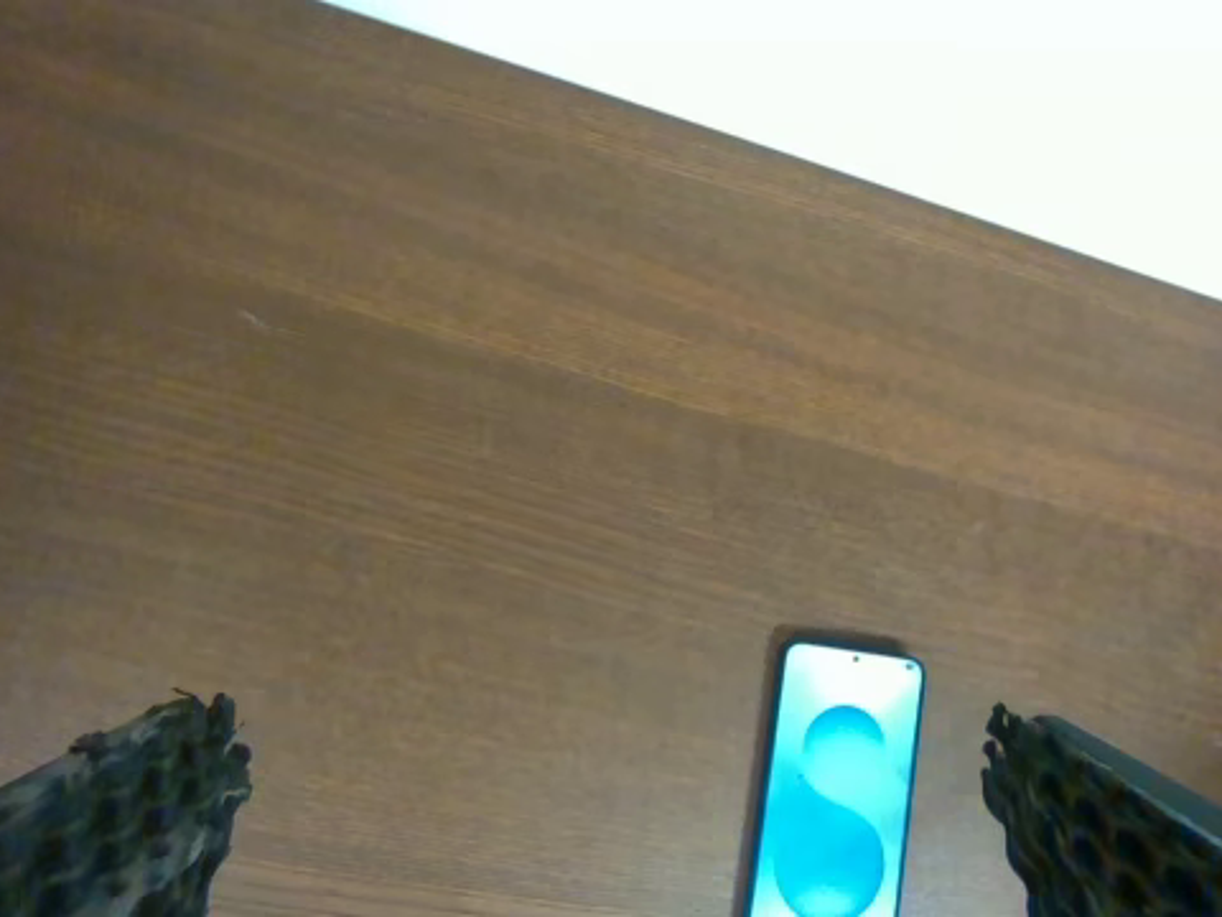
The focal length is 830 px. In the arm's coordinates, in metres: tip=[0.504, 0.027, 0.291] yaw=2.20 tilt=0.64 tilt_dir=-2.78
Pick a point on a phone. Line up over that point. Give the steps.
Phone: pixel (826, 841)
Where the gripper would land: (505, 627)
Error right in the image ≈ 0.157 m
Error up in the image ≈ -0.102 m
Image right, in the arm's axes = (cos(yaw), sin(yaw)) = (cos(2.20), sin(2.20)) = (-0.589, 0.808)
Image up, in the arm's axes = (-sin(yaw), cos(yaw)) = (-0.808, -0.589)
Move = error right × image right + error up × image up = 0.157 × (-0.589, 0.808) + (-0.102) × (-0.808, -0.589) = (-0.010, 0.187) m
Goal = tip + move = (0.504, 0.027) + (-0.010, 0.187) = (0.494, 0.214) m
Distance to move = √((-0.010)² + 0.187²) = 0.187 m
Lined up before the move (within 0.02 m)? 0.187 ≥ 0.02, so no
